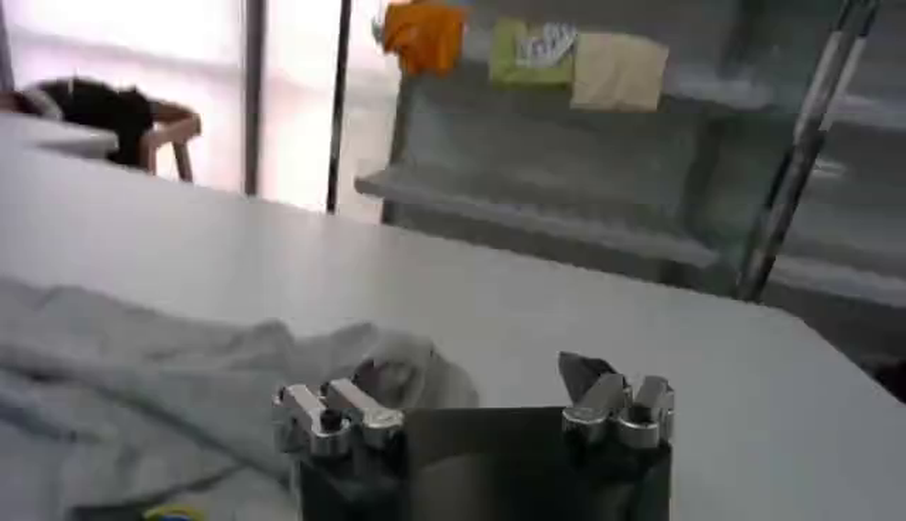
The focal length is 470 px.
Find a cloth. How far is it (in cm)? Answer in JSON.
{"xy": [620, 60], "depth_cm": 102.3}
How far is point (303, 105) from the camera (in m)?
1.826
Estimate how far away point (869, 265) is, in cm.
135.3
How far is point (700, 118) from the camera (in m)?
1.356
